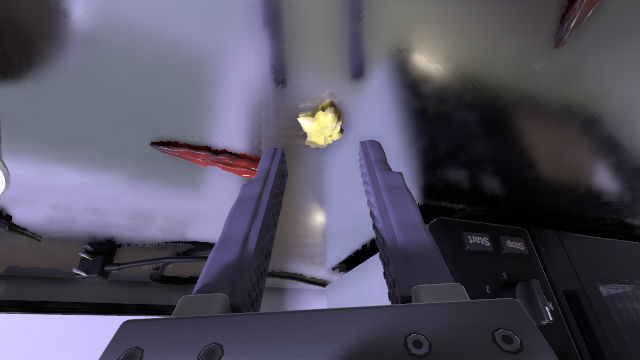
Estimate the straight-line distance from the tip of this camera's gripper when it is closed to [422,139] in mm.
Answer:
79

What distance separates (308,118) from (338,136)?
0.82 inches

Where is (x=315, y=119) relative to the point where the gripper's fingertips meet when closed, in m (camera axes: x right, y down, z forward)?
(-0.004, -0.024, 0.013)

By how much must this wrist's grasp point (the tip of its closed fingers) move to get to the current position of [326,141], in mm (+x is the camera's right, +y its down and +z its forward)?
(3, -12, 22)

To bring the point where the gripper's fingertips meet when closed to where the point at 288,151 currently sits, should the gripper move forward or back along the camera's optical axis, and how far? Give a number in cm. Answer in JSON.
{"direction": "forward", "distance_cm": 4.4}

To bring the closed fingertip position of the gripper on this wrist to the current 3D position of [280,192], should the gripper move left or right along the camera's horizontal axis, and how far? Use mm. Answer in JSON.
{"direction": "left", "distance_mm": 20}

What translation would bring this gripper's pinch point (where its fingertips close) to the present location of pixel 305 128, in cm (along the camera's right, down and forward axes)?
(-1.0, -1.9, 1.6)

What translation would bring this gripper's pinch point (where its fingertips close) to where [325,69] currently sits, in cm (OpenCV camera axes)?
(0.1, -4.4, -1.3)

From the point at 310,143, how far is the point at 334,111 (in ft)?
0.103

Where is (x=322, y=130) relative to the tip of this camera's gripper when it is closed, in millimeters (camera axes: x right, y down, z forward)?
(0, -18, 16)

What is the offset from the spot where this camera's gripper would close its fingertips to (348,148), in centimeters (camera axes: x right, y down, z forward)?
(1.8, -1.0, 4.4)

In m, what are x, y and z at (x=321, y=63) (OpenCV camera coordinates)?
(0.001, -0.058, 0.152)

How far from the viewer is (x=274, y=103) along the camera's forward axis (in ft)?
0.568

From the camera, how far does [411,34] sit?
14.0cm

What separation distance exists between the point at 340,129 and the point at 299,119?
26mm

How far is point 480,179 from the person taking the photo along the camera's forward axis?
25.6cm

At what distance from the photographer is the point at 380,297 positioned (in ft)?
1.164

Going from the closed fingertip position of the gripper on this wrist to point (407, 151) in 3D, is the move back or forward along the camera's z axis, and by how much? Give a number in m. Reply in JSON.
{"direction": "forward", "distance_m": 0.050}

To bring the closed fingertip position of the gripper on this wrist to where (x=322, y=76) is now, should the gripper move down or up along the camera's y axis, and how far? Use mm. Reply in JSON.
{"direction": "up", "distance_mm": 42}

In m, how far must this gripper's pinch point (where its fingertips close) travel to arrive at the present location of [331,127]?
0.022
